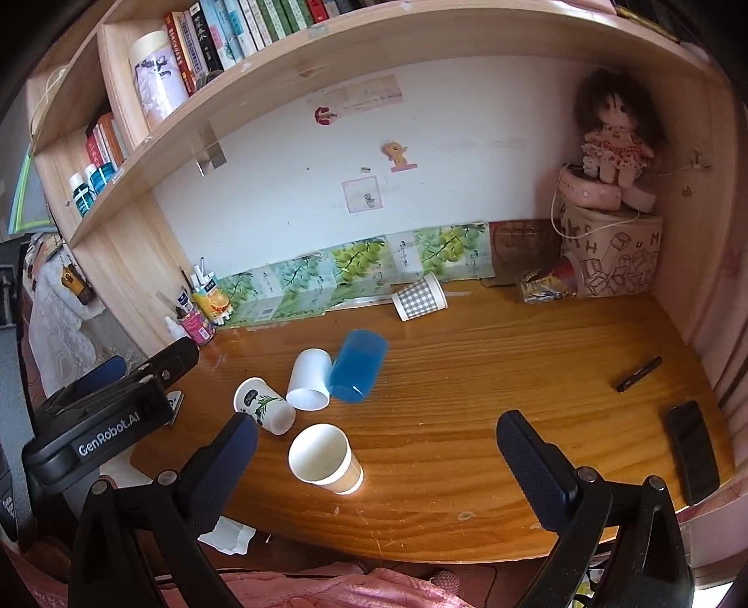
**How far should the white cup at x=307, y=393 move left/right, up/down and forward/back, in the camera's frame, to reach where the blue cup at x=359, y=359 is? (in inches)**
3.1 inches right, 2.0 inches up, 0.0 inches forward

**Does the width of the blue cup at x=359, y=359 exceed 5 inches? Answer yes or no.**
No

